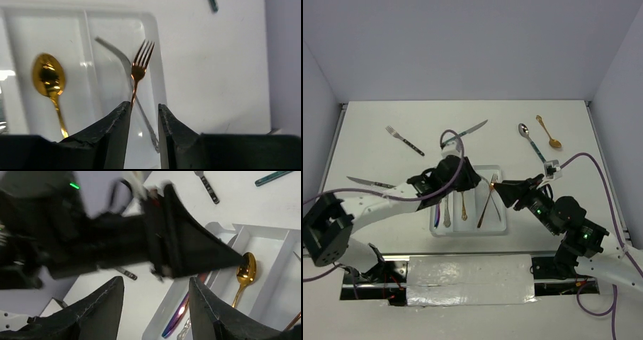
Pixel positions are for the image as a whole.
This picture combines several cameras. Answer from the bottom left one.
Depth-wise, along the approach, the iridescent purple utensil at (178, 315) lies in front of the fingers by 0.118 m.
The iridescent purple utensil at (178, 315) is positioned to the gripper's right.
